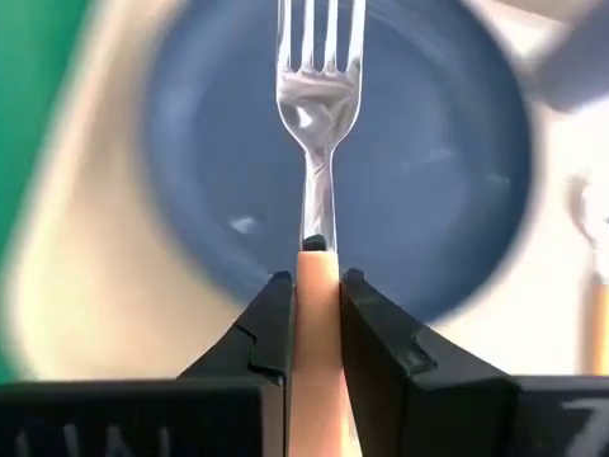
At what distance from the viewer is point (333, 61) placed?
0.115 meters

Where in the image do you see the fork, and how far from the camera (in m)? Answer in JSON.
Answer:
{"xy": [319, 114], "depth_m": 0.113}

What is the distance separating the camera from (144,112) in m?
0.241

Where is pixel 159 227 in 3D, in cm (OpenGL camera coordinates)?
(-8.6, 0.0, -24.0)

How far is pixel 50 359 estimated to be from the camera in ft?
0.698

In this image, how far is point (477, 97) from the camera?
0.963 feet

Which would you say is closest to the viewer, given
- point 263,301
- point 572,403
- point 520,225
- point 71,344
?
point 572,403

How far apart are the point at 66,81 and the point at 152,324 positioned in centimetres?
15.7

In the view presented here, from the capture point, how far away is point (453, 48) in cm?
29.5

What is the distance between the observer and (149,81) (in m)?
0.244

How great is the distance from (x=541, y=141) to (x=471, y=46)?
0.293ft

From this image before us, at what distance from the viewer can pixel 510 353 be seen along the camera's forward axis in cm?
27.4

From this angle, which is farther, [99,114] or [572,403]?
[99,114]

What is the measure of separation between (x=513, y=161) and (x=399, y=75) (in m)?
0.098

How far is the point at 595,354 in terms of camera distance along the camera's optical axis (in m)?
0.286

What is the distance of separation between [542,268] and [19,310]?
32.8cm

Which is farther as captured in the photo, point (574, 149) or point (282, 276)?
point (574, 149)

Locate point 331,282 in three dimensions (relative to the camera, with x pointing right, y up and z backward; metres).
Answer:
(0.006, -0.013, -0.098)
